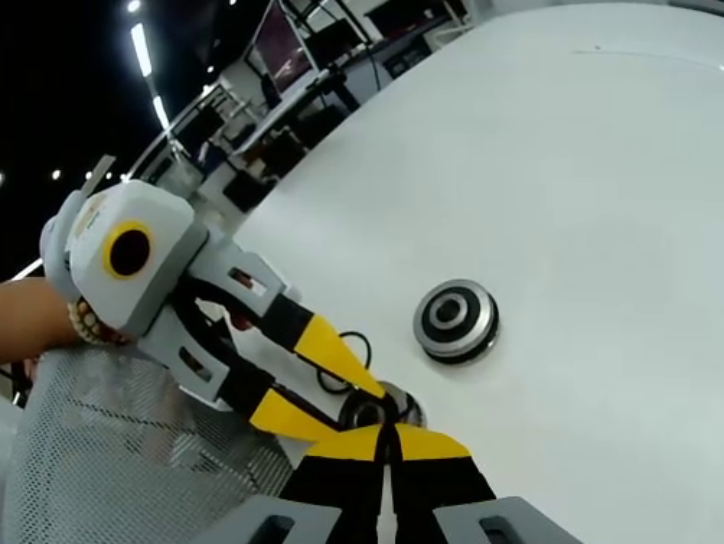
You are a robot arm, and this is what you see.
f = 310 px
Pixel x=519, y=204 — depth?
About 18.0 centimeters.

Pixel x=456, y=293 — depth?
About 14.4 centimeters.

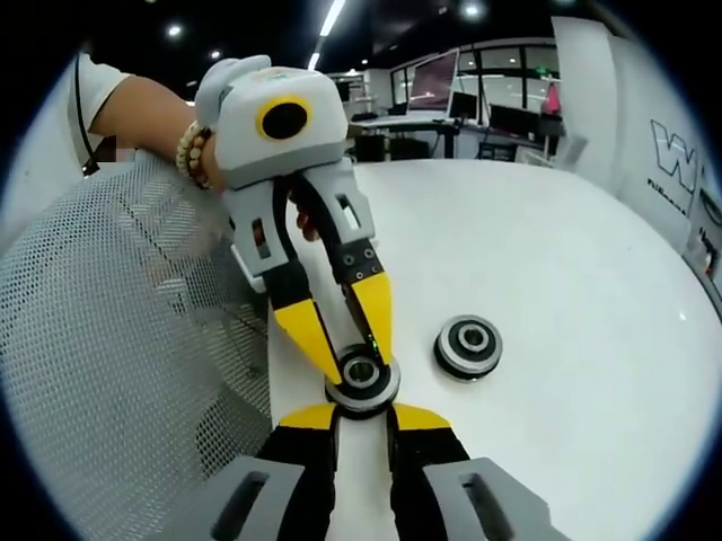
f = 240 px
Pixel x=253, y=168 — depth?
About 10.6 centimeters.

Pixel x=530, y=454 — depth?
About 8.6 centimeters.

